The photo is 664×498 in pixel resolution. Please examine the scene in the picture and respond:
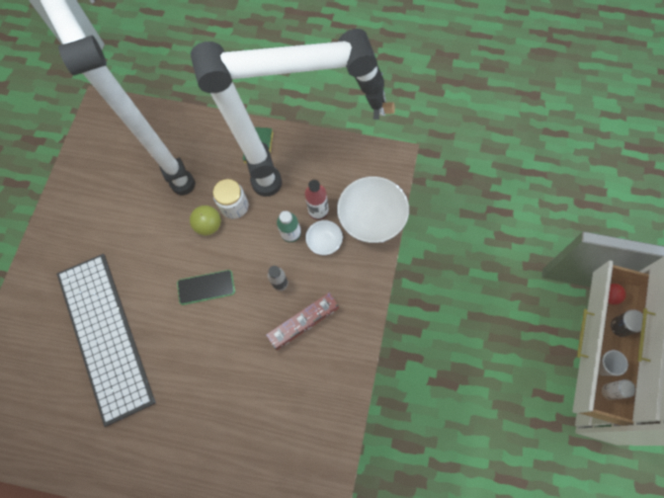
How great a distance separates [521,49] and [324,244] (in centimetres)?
176.7

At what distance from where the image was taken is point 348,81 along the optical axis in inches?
103.40

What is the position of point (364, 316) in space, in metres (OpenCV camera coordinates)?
(0.085, 0.178, 1.438)

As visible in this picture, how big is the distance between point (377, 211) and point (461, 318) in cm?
89.0

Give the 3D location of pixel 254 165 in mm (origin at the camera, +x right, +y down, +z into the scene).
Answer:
(-197, -213, 1415)

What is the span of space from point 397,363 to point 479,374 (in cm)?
32.6

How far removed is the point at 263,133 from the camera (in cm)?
160.6

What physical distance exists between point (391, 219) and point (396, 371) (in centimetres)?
86.5

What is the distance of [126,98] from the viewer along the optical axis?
3.637 feet

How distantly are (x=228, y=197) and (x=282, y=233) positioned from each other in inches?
6.66

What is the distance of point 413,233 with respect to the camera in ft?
7.724

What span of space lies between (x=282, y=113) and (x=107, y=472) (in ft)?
5.691

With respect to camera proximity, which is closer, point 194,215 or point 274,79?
point 194,215

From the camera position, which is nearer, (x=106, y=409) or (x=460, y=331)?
(x=106, y=409)

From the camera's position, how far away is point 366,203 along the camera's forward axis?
153.8 centimetres

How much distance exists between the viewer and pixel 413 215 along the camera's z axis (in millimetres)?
2382

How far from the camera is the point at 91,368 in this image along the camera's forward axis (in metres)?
1.411

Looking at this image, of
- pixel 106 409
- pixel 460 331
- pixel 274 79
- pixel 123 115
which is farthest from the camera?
pixel 274 79

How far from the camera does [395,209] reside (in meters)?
1.513

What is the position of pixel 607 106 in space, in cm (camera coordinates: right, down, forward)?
(129.4, -67.1, 252.2)

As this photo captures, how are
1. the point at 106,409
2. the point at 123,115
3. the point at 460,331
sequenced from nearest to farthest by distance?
the point at 123,115 < the point at 106,409 < the point at 460,331

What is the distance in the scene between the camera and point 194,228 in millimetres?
1486
